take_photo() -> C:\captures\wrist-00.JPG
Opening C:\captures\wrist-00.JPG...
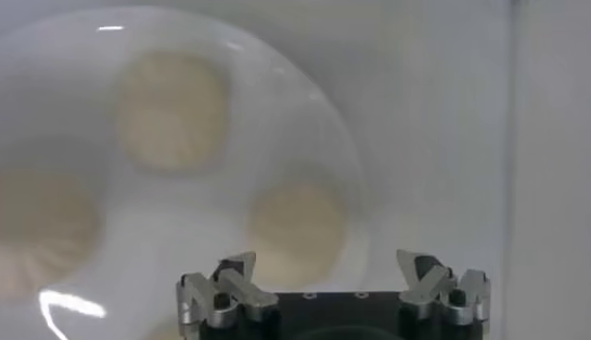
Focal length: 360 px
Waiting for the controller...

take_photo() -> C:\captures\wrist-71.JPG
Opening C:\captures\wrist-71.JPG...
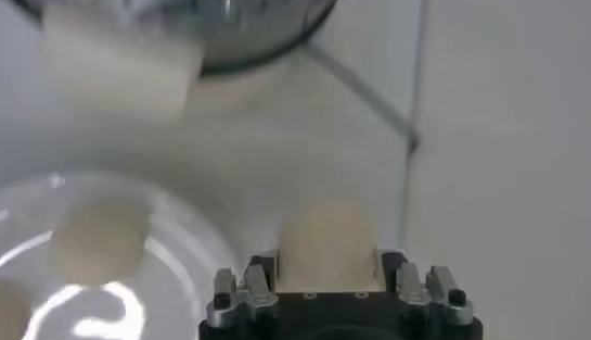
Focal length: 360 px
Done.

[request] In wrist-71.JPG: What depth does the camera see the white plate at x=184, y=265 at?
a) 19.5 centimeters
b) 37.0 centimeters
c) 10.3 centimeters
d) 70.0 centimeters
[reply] b
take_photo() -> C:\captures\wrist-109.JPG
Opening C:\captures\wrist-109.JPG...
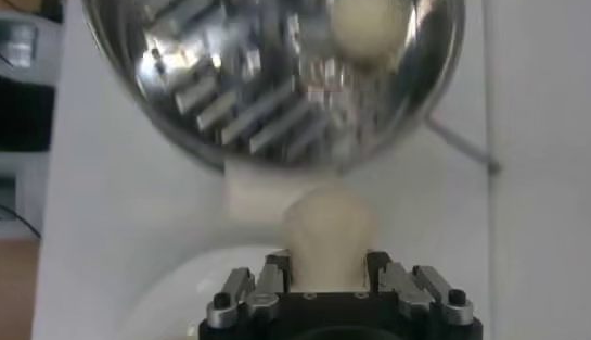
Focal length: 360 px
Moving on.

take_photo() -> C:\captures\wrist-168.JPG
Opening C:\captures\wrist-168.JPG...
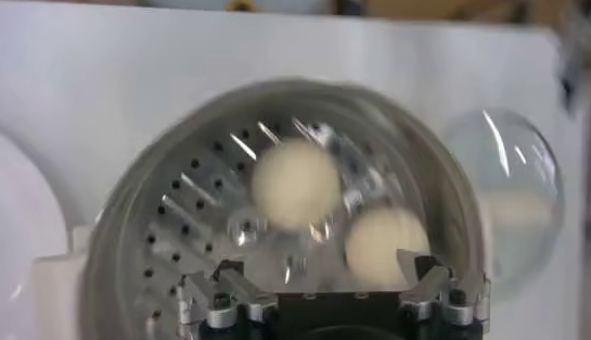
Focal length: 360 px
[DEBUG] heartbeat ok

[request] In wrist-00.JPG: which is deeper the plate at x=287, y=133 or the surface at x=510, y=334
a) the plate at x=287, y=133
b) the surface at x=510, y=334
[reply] b
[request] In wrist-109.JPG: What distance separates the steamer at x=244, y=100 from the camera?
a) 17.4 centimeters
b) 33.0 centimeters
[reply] b
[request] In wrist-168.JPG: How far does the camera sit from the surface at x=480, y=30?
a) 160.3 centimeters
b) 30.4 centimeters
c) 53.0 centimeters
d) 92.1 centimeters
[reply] c
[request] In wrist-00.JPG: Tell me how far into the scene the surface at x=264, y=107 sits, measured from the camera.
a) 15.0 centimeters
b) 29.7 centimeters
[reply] b
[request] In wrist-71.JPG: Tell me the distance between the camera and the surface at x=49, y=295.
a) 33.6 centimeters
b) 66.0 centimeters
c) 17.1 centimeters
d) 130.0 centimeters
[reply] a
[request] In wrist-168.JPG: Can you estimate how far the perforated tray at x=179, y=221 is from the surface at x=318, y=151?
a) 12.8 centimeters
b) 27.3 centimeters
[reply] a
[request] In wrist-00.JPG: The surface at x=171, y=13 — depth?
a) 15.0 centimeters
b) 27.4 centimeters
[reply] b
